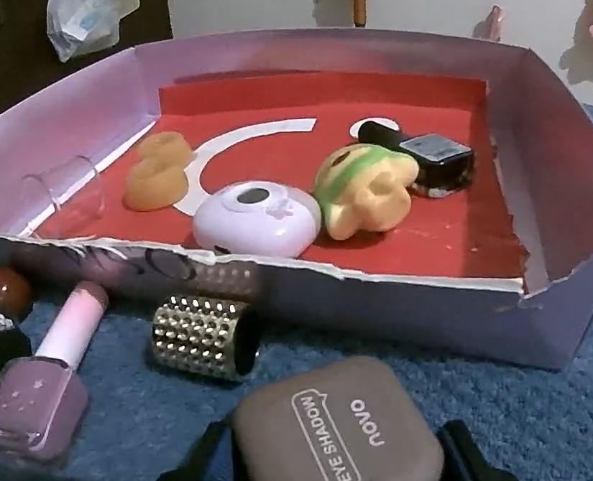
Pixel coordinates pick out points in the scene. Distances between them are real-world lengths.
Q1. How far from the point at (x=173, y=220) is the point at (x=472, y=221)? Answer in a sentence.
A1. From the point at (x=472, y=221) to the point at (x=173, y=220) it is 14.7cm.

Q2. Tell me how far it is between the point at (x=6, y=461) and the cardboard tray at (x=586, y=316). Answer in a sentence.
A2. The point at (x=6, y=461) and the cardboard tray at (x=586, y=316) sit about 19.8cm from each other.

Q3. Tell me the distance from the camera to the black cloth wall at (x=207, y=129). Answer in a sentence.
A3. The camera can't see the black cloth wall from here.

